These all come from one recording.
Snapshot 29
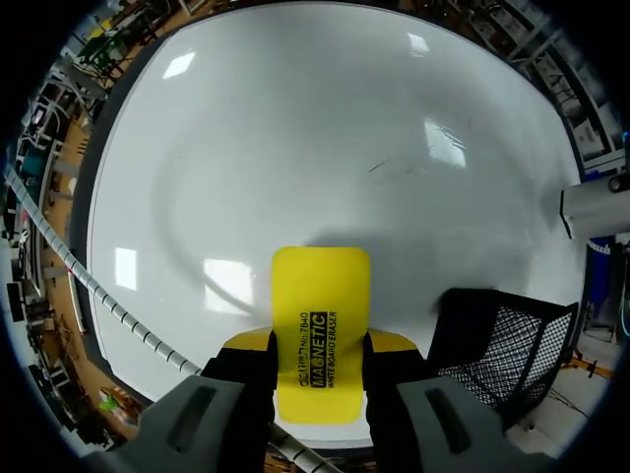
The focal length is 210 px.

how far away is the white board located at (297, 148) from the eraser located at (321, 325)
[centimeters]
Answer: 12.3
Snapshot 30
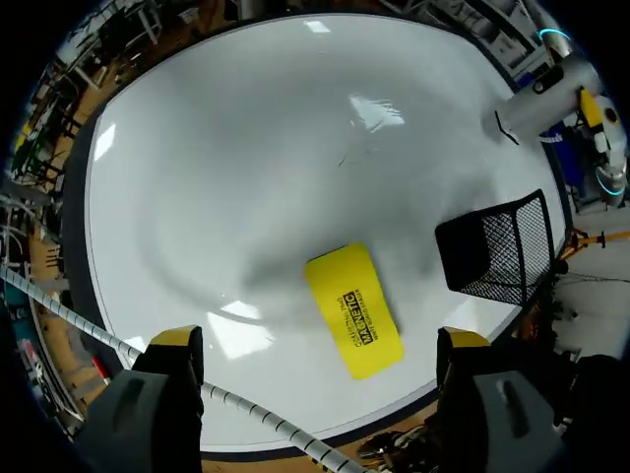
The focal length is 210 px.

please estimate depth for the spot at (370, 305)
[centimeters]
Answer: 15.0
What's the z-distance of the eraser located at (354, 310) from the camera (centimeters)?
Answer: 14.9
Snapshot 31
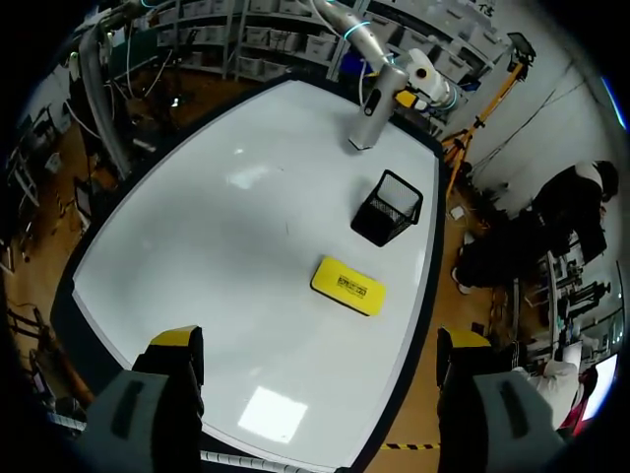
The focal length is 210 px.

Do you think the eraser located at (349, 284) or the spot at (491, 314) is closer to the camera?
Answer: eraser located at (349, 284)
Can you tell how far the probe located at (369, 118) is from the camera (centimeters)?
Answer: 32.2
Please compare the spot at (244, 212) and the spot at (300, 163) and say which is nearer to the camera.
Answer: spot at (244, 212)
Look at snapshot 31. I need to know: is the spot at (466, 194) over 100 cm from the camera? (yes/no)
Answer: Yes
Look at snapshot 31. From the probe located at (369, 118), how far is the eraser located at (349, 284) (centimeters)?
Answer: 29.0
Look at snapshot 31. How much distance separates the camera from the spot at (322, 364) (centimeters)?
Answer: 25.6
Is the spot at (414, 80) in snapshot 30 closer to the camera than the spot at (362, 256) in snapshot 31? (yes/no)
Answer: Yes
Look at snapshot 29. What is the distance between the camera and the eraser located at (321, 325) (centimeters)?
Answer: 9.0
